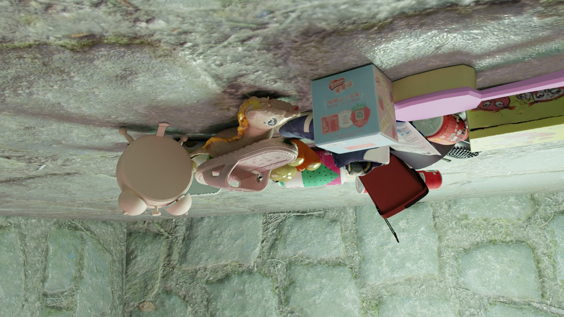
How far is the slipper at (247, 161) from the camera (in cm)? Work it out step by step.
Edges: (198, 182), (297, 146)
True span across the view: about 19.0 cm
Span in the image = sqrt((297 - 198)^2 + (182 - 146)^2) = 105 px
Focal length: about 400 px
Distance = focal length * true span / span in the image = 400 * 19.0 / 105 = 72.4 cm
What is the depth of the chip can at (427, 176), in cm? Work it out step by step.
Edges: (355, 184), (442, 178)
True span across the view: about 22.0 cm
Span in the image = sqrt((442 - 355)^2 + (184 - 178)^2) = 87 px
Distance = focal length * true span / span in the image = 400 * 22.0 / 87 = 101.1 cm
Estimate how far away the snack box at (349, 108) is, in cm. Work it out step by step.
Edges: (356, 68), (356, 150)
True span across the view: about 11.4 cm
Span in the image = 150 - 68 = 82 px
Distance = focal length * true span / span in the image = 400 * 11.4 / 82 = 55.6 cm
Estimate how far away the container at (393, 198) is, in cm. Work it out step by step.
Edges: (358, 178), (398, 239)
True span across the view: about 16.4 cm
Span in the image = sqrt((398 - 358)^2 + (239 - 178)^2) = 73 px
Distance = focal length * true span / span in the image = 400 * 16.4 / 73 = 89.9 cm
